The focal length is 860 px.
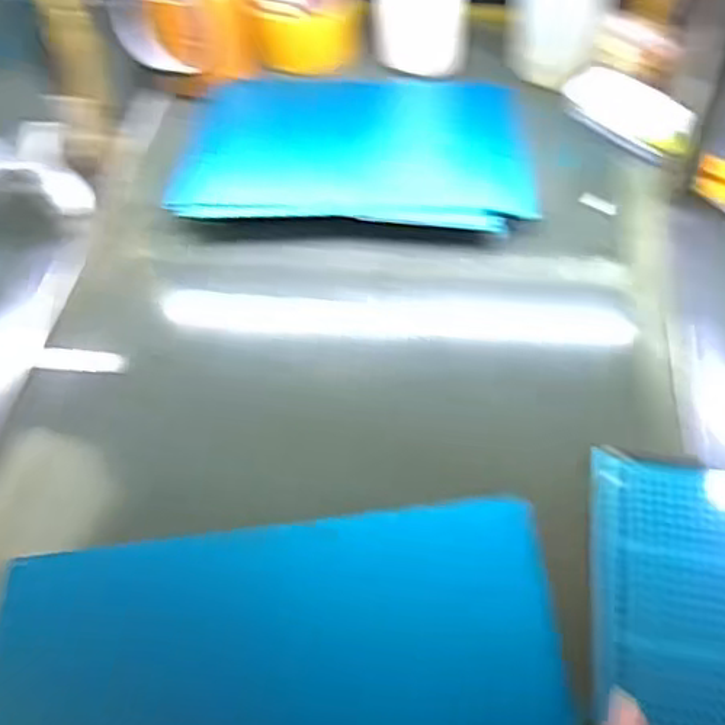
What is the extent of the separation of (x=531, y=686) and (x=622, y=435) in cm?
17.2

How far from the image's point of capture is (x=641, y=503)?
537mm

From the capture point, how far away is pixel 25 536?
55.2 centimetres

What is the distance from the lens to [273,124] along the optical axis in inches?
31.12

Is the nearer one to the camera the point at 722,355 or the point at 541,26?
the point at 722,355

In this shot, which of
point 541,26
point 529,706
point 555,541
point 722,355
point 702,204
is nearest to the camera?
point 529,706

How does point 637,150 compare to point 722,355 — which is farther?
point 637,150

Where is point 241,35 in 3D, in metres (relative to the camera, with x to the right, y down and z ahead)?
(-0.108, -0.304, 0.777)

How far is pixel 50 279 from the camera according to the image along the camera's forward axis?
2.206 ft

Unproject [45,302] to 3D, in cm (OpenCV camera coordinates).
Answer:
(-23.3, -4.8, 65.9)

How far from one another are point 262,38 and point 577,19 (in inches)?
11.49

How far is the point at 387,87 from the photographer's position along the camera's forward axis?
81.9 centimetres

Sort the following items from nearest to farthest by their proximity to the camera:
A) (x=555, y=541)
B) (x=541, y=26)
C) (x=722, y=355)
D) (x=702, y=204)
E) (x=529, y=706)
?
(x=529, y=706) < (x=555, y=541) < (x=722, y=355) < (x=702, y=204) < (x=541, y=26)

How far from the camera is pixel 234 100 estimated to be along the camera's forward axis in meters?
0.81

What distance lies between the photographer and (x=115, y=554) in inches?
21.24

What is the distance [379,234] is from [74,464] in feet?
0.96

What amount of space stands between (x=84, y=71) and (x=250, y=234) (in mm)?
173

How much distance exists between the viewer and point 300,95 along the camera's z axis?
0.82m

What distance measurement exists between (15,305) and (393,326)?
0.917 feet

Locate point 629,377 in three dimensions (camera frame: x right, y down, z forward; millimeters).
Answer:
(187, 8, 582)

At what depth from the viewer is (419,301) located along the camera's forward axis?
669mm

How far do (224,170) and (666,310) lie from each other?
0.38 m

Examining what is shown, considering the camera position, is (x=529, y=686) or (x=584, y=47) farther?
(x=584, y=47)
